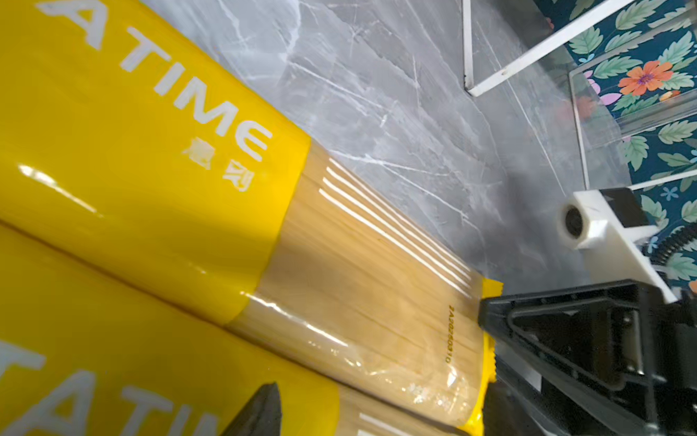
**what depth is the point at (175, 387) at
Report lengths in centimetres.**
The point at (175, 387) sits about 10.2 centimetres away.

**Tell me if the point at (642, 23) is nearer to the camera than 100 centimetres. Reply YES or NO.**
YES.

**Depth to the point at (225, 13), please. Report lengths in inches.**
Its depth is about 6.4 inches.

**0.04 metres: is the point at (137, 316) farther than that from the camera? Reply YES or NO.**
YES.

